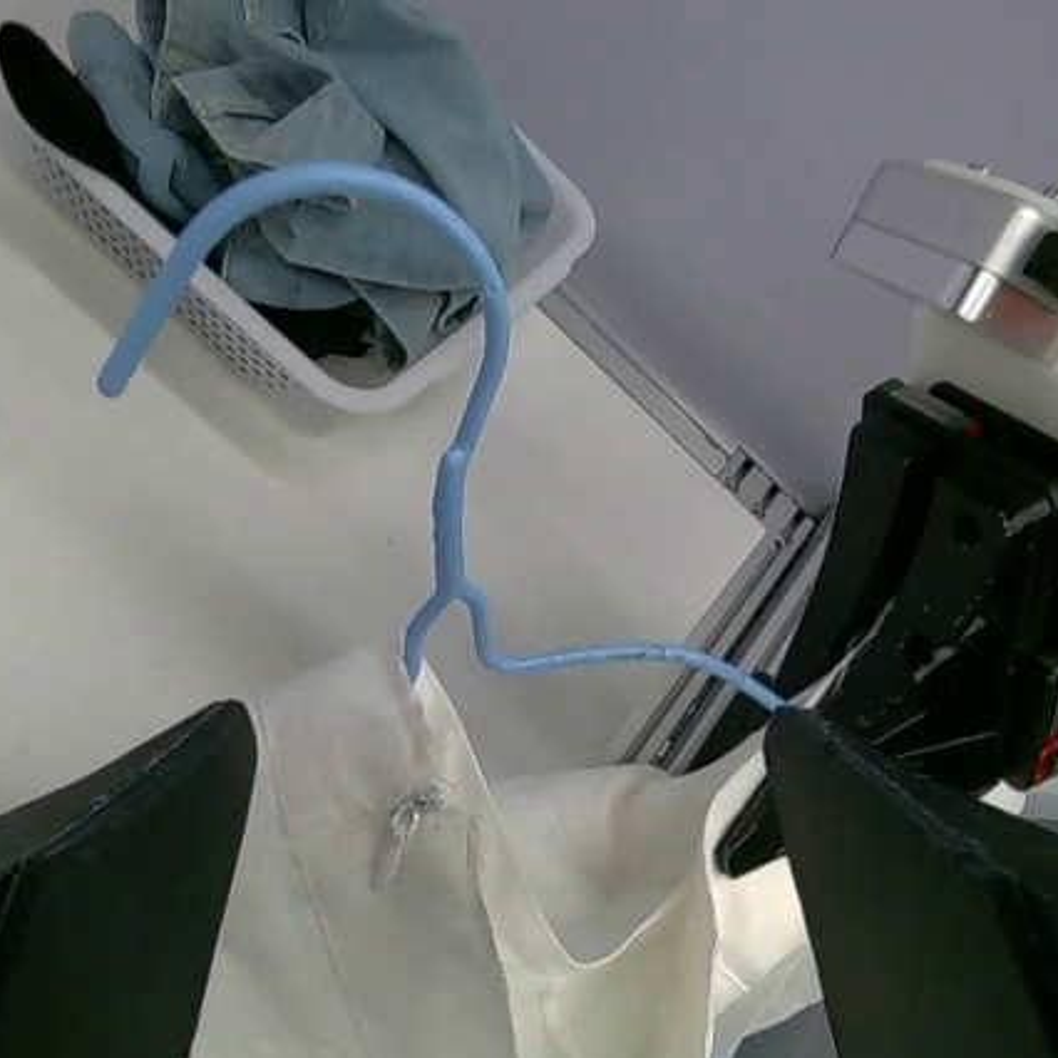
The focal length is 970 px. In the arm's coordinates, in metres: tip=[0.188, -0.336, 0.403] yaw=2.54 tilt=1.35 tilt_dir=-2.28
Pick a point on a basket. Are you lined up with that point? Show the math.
Basket: pixel (209, 296)
Going straight down, the gripper lands at: (411, 808)
Error right in the picture ~ -0.054 m
Error up in the picture ~ 0.315 m
Picture right, in the arm's axes = (cos(yaw), sin(yaw)) = (cos(2.54), sin(2.54)) = (-0.824, 0.566)
Picture up, in the arm's axes = (-sin(yaw), cos(yaw)) = (-0.566, -0.824)
Move = error right * picture right + error up * picture up = -0.054 * (-0.824, 0.566) + 0.315 * (-0.566, -0.824) = (-0.134, -0.290) m
New position = tip + move = (0.188, -0.336) + (-0.134, -0.290) = (0.054, -0.626) m
Distance to move = sqrt((-0.134)**2 + (-0.290)**2) = 0.319 m
Lined up (within 0.02 m)? 0.319 >= 0.02, so no
